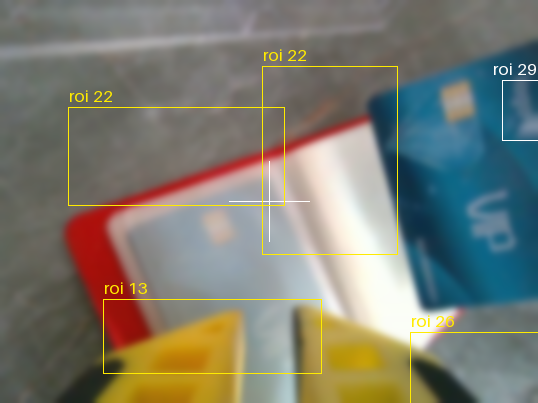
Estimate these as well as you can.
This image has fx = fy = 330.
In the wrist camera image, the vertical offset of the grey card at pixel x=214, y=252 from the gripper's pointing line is 1 cm up.
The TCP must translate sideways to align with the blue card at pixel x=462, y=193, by 7 cm right.
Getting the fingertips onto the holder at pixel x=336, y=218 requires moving 3 cm right, 1 cm up and 5 cm forward.
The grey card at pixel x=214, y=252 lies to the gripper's left.
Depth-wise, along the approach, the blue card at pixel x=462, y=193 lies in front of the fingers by 3 cm.
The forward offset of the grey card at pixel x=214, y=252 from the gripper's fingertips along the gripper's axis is 2 cm.
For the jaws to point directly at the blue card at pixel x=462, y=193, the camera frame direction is up.
